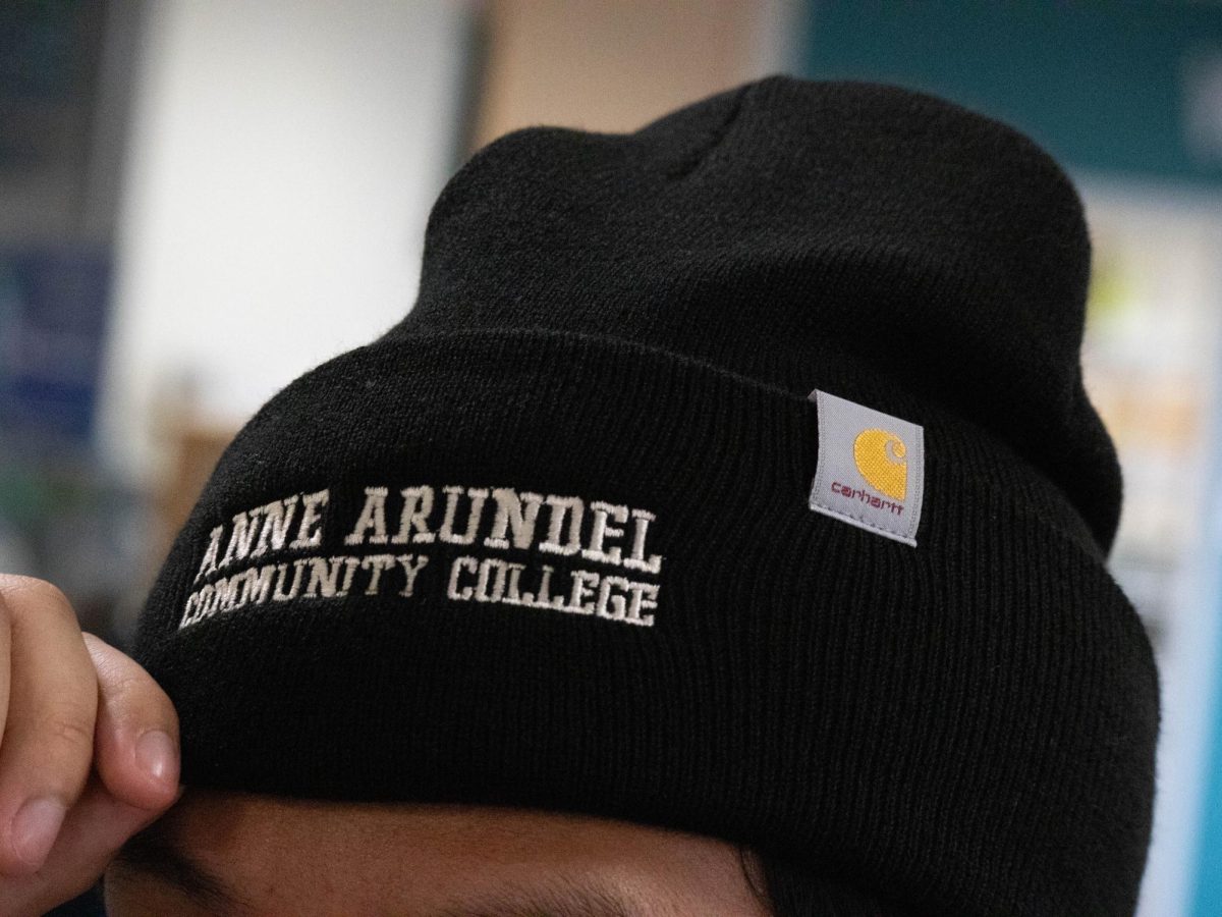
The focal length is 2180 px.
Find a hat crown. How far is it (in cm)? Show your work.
Pixel: (796, 253)
Opposite edges: (442, 192), (1084, 308)
Span in the image = √((1084 - 442)² + (308 - 192)²) = 652 px
Real span ≈ 16.0 cm
Distance from the camera = focal length · real span / span in the image = 2180 · 16.0 / 652 = 53.5 cm
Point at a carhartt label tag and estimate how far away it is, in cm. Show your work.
Pixel: (868, 469)
Opposite edges: (818, 389), (914, 546)
Span in the image = √((914 - 818)² + (546 - 389)²) = 184 px
Real span ≈ 4.1 cm
Distance from the camera = focal length · real span / span in the image = 2180 · 4.1 / 184 = 48.6 cm
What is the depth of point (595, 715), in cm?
46.6
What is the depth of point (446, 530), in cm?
47.5
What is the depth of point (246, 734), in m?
0.483
